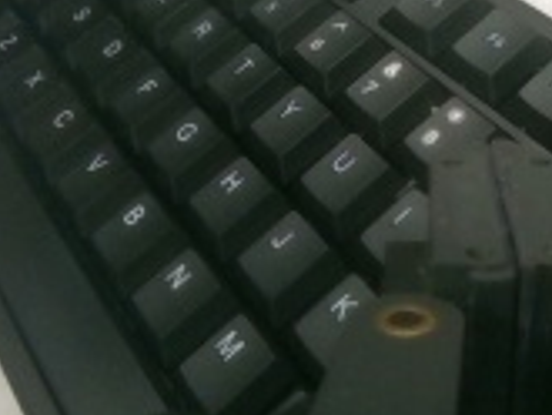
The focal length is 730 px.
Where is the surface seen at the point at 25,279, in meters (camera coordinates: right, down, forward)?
(-0.049, 0.014, 0.159)

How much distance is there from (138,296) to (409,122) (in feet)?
0.20

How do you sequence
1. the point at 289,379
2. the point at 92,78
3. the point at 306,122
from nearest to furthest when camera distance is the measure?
the point at 289,379
the point at 306,122
the point at 92,78

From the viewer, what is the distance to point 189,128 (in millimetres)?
162

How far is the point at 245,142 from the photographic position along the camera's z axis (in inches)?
6.19

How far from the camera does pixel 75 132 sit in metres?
0.18

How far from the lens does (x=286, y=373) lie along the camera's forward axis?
0.419 ft

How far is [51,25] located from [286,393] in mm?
122

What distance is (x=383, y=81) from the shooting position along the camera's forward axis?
147 millimetres

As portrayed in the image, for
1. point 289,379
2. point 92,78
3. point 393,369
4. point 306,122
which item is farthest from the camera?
point 92,78

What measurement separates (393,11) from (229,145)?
0.151 feet

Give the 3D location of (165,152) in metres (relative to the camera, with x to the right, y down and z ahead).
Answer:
(-0.022, -0.012, 0.161)

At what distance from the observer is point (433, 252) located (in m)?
0.08

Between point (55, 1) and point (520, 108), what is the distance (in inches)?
5.16

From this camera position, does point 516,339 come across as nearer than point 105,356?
Yes

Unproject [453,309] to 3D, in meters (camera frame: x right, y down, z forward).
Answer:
(0.018, 0.010, 0.071)

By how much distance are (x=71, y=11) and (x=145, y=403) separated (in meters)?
0.11

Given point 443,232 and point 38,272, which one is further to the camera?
point 38,272

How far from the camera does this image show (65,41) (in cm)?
19.4

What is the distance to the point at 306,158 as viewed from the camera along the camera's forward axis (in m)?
0.15

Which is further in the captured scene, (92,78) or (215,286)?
(92,78)

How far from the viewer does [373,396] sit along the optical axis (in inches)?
2.38

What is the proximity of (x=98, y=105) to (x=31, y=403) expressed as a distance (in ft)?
0.22
